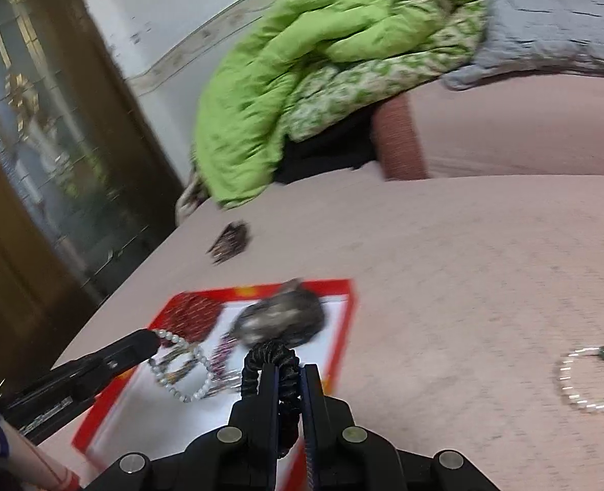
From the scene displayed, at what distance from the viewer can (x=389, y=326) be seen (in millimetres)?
292

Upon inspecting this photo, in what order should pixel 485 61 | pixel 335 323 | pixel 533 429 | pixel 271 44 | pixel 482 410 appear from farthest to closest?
pixel 271 44 → pixel 485 61 → pixel 335 323 → pixel 482 410 → pixel 533 429

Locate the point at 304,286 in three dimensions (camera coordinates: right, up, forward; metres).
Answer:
(0.002, -0.044, 0.330)

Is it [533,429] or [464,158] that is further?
[464,158]

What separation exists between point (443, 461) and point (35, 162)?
1182mm

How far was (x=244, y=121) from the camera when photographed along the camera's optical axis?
2.263 feet

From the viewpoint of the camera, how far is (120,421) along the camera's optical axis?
0.268 metres

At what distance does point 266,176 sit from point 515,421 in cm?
69.2

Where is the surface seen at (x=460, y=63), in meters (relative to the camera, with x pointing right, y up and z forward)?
(0.306, 0.364, 0.479)

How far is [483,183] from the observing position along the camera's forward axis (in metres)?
0.479

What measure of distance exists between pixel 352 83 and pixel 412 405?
23.45 inches

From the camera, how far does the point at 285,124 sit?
0.725 metres

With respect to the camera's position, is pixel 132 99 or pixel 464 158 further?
pixel 132 99

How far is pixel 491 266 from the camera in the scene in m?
0.305

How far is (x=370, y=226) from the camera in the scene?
472 mm

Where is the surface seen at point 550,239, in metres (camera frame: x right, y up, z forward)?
(0.307, 0.021, 0.299)

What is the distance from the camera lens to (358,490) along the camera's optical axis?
0.185ft

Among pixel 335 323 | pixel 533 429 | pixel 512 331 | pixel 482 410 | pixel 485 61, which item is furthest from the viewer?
pixel 485 61

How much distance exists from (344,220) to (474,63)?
41.2 cm

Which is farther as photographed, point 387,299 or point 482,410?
point 387,299

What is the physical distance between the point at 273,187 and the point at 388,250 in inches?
16.15

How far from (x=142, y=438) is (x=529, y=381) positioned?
1.183 feet

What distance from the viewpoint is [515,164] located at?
479 millimetres
